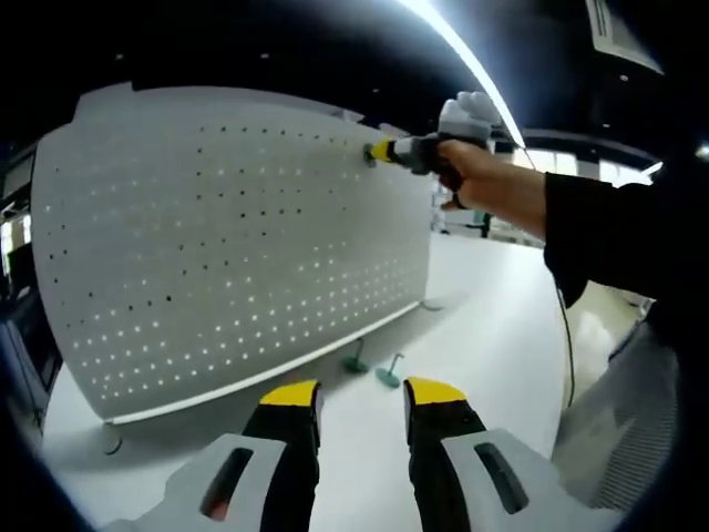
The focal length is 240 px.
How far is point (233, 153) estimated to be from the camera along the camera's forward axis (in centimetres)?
21.5

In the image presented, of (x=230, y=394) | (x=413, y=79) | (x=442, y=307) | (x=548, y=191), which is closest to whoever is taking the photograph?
(x=548, y=191)

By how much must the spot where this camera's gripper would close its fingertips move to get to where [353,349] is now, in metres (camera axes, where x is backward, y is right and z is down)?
(-0.264, -0.005, 0.084)

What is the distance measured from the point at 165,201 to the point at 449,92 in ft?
12.66

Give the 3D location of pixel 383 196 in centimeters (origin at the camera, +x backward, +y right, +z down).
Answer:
(-39.9, 4.5, -13.0)

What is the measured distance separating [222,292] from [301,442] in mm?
232

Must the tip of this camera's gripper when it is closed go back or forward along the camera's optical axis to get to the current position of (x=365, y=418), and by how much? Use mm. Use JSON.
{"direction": "forward", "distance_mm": 120}

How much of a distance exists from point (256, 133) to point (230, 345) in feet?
0.86

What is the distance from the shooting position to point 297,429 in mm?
67

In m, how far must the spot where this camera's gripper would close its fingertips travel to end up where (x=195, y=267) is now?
0.20

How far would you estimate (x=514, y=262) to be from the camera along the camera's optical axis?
1.00m

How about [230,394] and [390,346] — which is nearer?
[230,394]

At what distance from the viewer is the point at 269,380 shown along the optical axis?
30.1 cm

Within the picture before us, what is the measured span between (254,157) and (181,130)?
9.9 centimetres

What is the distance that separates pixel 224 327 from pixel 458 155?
338 millimetres

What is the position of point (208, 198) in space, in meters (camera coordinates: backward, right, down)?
(-0.210, -0.162, -0.078)

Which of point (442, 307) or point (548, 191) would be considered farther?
point (442, 307)

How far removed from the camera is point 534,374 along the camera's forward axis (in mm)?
277

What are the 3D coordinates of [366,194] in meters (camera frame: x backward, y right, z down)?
(-0.370, 0.013, -0.124)

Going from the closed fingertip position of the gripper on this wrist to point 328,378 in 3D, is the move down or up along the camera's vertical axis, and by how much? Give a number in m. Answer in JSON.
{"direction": "down", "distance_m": 0.106}

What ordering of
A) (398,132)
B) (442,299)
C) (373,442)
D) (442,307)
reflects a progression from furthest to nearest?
(398,132) → (442,299) → (442,307) → (373,442)

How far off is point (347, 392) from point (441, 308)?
340 millimetres

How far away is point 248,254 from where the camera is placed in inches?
10.20

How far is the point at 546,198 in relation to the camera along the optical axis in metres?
0.16

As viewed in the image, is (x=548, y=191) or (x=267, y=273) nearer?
(x=548, y=191)

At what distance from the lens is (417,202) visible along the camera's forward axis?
474mm

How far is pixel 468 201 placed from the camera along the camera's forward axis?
235mm
